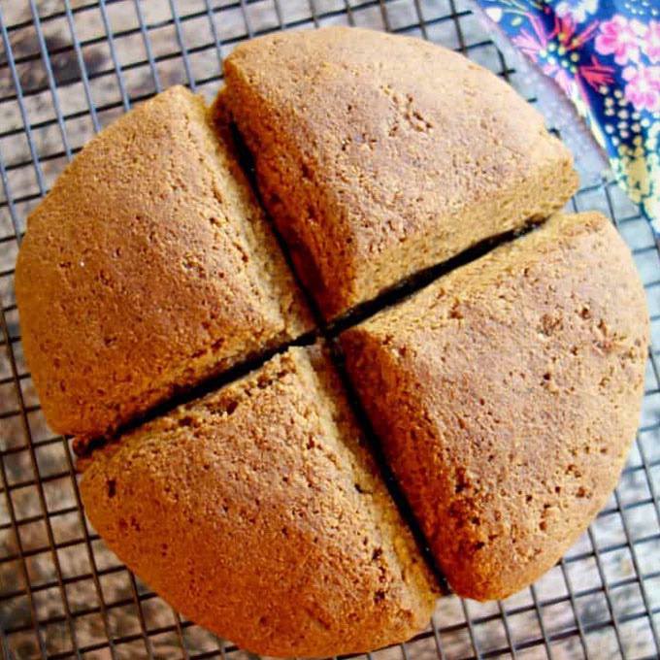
measured depth of the point at 566,293 ... 44.9 cm.
the soda bread at 418,368 distance from viewpoint ... 44.2 cm.
viewer distance to the point at 185,399 ... 46.5 cm.
the soda bread at 418,368 → the point at 566,293 length ... 5.4 cm.
camera range to the point at 431,354 ... 44.2 cm.
camera depth of the point at 266,355 ... 46.5 cm.
the point at 266,355–the point at 185,399 distance ... 3.0 cm.
